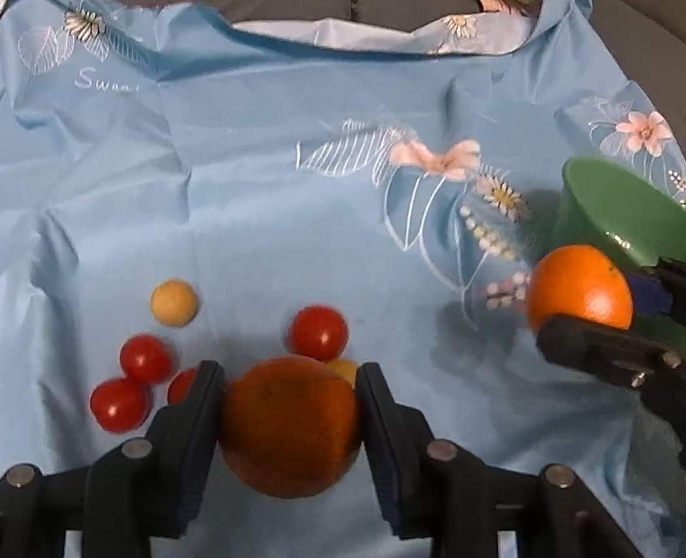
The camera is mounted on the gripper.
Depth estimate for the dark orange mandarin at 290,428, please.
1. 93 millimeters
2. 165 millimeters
1
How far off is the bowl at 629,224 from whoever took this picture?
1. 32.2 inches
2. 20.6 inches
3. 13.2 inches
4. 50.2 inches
3
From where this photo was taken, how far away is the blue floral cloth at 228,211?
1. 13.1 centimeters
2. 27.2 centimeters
2
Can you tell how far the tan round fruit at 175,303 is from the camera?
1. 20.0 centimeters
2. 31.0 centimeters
1
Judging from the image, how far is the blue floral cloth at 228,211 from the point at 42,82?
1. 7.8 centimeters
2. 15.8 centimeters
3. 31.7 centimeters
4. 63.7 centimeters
3
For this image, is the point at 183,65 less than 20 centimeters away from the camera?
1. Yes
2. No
2
